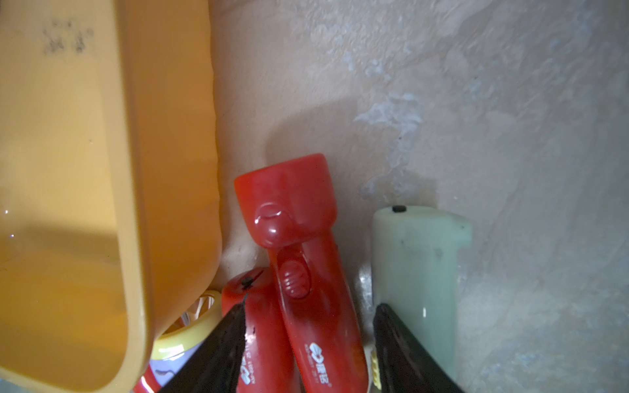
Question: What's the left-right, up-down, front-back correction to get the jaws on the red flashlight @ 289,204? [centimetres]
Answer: left by 1 centimetre / up by 4 centimetres / forward by 2 centimetres

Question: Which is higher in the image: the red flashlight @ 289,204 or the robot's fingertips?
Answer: the red flashlight @ 289,204

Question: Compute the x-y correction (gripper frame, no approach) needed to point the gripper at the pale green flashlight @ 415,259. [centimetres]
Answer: right by 4 centimetres / up by 3 centimetres

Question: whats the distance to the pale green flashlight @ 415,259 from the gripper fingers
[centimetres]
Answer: 5 centimetres

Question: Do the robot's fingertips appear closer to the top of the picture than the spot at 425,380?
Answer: yes

